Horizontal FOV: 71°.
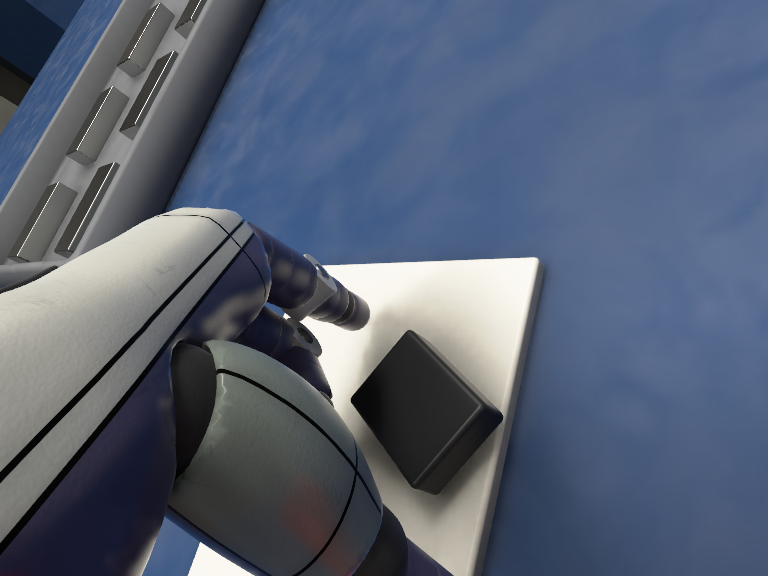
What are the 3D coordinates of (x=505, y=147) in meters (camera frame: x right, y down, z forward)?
(0.053, -0.062, 0.235)

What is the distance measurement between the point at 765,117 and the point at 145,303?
191 millimetres

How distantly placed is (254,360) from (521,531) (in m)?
0.116

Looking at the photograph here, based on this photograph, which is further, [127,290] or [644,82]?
[644,82]

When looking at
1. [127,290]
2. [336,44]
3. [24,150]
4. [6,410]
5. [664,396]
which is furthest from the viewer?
[24,150]

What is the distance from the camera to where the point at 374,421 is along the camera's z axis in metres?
0.184

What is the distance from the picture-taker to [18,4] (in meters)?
2.483

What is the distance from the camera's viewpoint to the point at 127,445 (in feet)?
0.204

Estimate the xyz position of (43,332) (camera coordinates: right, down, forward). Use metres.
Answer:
(-0.040, 0.005, 0.064)

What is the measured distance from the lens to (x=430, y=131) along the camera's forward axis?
0.272 metres

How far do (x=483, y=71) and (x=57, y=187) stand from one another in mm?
494

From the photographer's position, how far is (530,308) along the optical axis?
0.186 metres

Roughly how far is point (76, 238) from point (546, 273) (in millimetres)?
410

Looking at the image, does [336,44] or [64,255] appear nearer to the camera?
[336,44]

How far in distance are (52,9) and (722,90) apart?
3.140m

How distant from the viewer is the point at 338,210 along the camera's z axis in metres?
0.291

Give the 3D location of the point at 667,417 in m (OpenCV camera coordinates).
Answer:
(0.080, 0.037, 0.151)

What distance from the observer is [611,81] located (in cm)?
21.5

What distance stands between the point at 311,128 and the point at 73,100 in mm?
503

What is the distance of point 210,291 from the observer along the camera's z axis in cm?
9.6

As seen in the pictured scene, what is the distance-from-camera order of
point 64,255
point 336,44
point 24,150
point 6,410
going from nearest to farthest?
1. point 6,410
2. point 336,44
3. point 64,255
4. point 24,150

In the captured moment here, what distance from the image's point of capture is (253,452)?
3.10 inches

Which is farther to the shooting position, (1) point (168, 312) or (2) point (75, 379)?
(1) point (168, 312)
